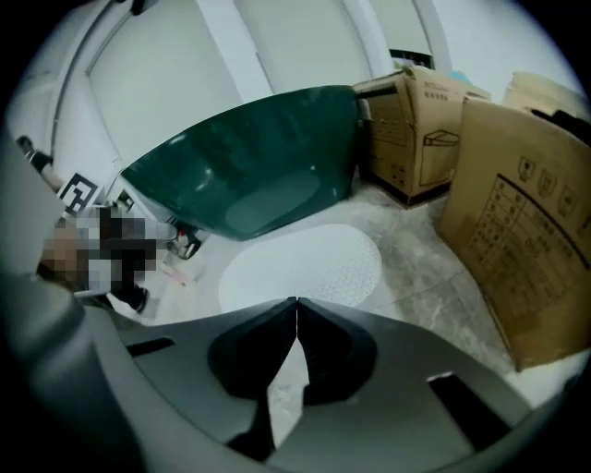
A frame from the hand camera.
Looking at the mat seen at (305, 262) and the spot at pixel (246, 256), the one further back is the spot at pixel (246, 256).
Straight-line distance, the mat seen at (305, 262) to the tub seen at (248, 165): 17.2 inches.
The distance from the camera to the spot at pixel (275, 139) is 17.7 inches.
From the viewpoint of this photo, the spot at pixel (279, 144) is 18.2 inches away.
